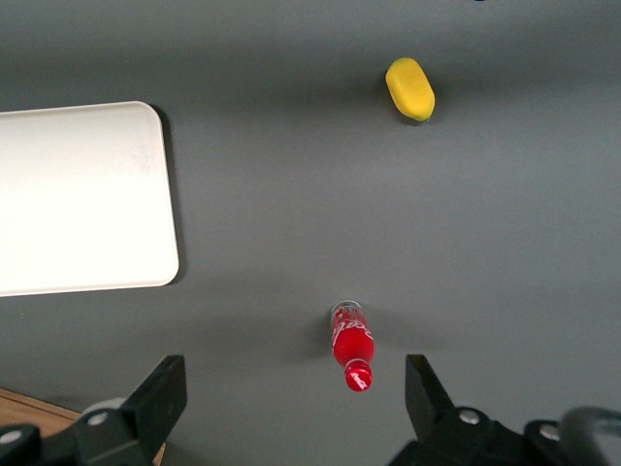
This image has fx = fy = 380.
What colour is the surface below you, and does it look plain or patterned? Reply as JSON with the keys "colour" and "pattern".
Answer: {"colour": "grey", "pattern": "plain"}
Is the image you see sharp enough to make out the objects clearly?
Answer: Yes, it's reasonably sharp.
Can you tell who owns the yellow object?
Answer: No, the photo can't show that.
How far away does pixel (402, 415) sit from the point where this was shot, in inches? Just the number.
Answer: 23.1
